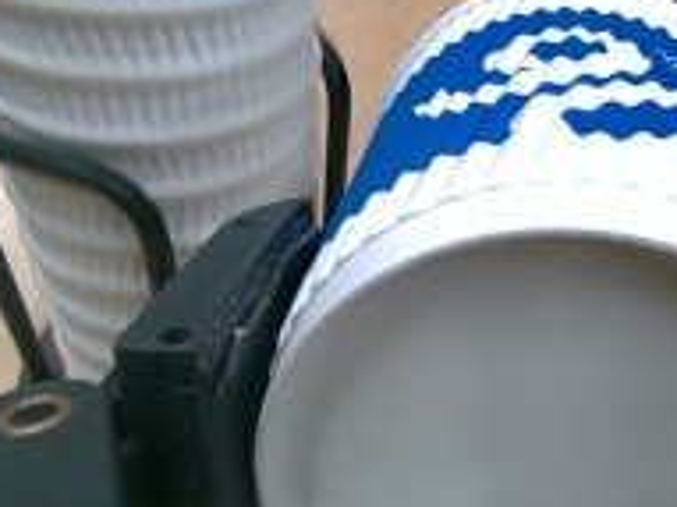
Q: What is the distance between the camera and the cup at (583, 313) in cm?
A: 6.6
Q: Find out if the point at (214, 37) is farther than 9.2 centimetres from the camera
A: Yes
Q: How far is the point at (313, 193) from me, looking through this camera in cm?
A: 21.3
